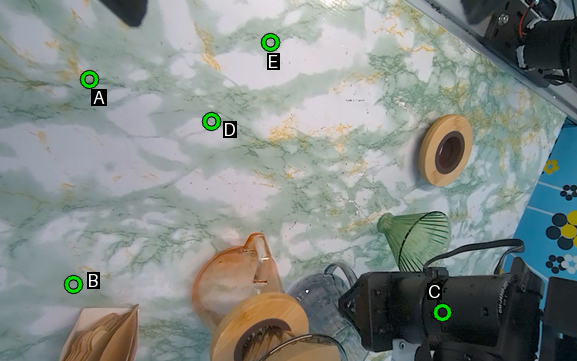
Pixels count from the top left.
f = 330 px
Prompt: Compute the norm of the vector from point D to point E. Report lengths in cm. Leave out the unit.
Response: 9.5

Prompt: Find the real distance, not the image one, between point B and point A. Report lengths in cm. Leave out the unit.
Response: 18.1

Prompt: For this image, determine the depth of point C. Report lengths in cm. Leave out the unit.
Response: 25.0

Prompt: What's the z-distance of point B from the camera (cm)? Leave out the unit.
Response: 31.7

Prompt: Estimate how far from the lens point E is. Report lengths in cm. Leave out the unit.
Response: 33.2

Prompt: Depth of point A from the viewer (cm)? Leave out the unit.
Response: 27.8

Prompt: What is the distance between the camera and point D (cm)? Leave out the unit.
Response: 32.9

